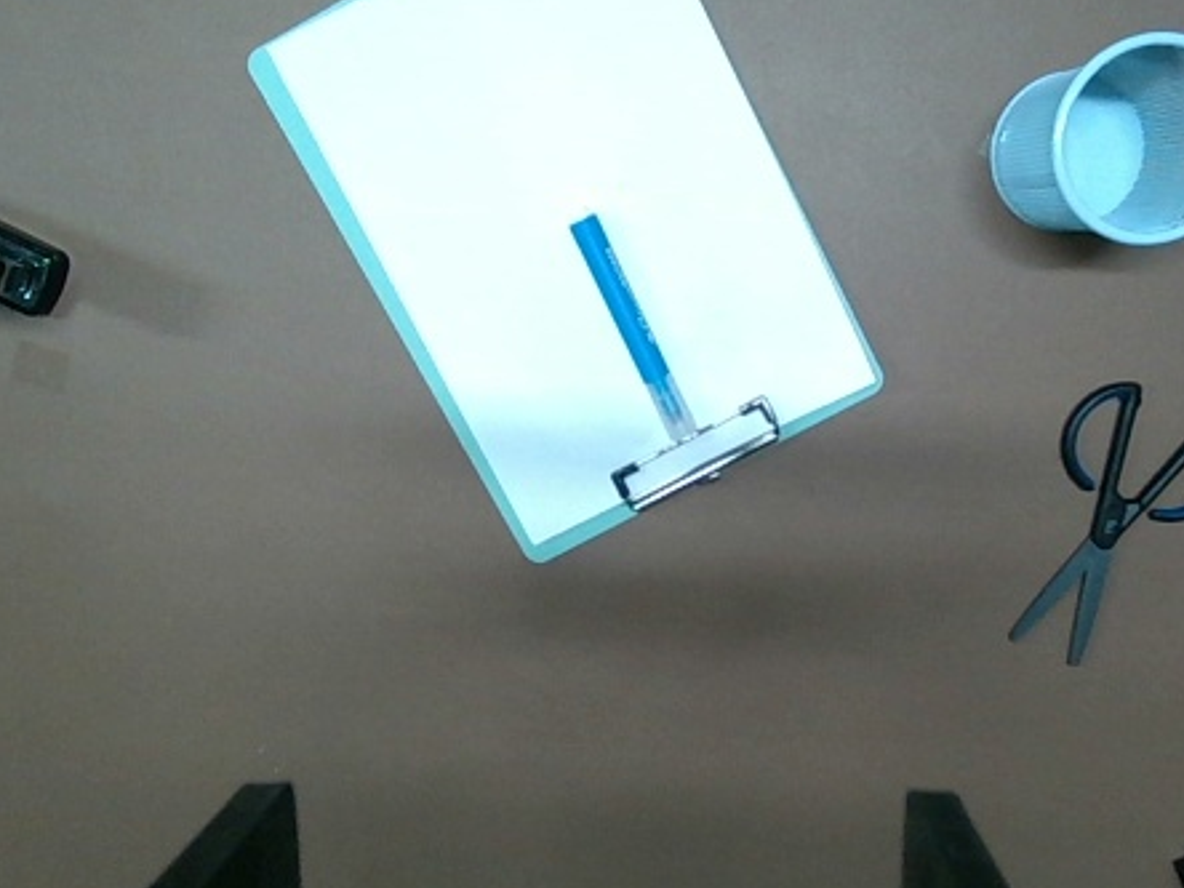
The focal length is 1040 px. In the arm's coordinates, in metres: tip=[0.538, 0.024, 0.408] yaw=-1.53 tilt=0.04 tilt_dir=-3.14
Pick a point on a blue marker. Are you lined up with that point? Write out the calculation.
Blue marker: at (593, 238)
Where the gripper would land: (652, 433)
Gap right in the picture ≈ -0.030 m
Gap up in the picture ≈ 0.105 m
Picture right, in the arm's axes = (cos(yaw), sin(yaw)) = (cos(-1.53), sin(-1.53)) = (0.041, -0.999)
Picture up, in the arm's axes = (-sin(yaw), cos(yaw)) = (0.999, 0.041)
Move = gap right * picture right + gap up * picture up = -0.030 * (0.041, -0.999) + 0.105 * (0.999, 0.041) = (0.104, 0.034) m
Target = tip + move = (0.538, 0.024) + (0.104, 0.034) = (0.642, 0.058) m
Length of the move = sqrt(0.104^2 + 0.034^2) = 0.109 m
Lined up (within 0.02 m)? 0.109 >= 0.02, so no
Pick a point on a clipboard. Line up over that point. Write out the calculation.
Clipboard: at (526, 84)
Where the gripper would land: (652, 433)
Gap right in the picture ≈ -0.063 m
Gap up in the picture ≈ 0.185 m
Picture right, in the arm's axes = (cos(yaw), sin(yaw)) = (cos(-1.53), sin(-1.53)) = (0.041, -0.999)
Picture up, in the arm's axes = (-sin(yaw), cos(yaw)) = (0.999, 0.041)
Move = gap right * picture right + gap up * picture up = -0.063 * (0.041, -0.999) + 0.185 * (0.999, 0.041) = (0.182, 0.071) m
Target = tip + move = (0.538, 0.024) + (0.182, 0.071) = (0.720, 0.095) m
Length of the move = sqrt(0.182^2 + 0.071^2) = 0.195 m
Lined up before moving (within 0.02 m)? 0.195 >= 0.02, so no
